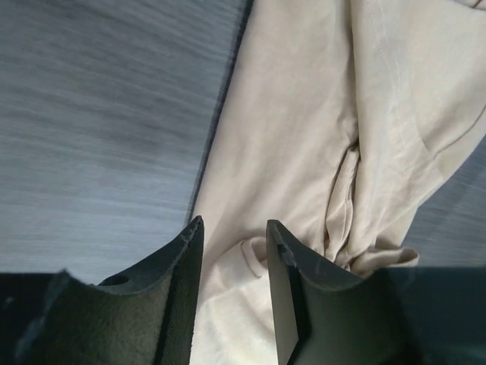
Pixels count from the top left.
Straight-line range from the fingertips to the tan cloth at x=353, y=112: 0.123 metres.
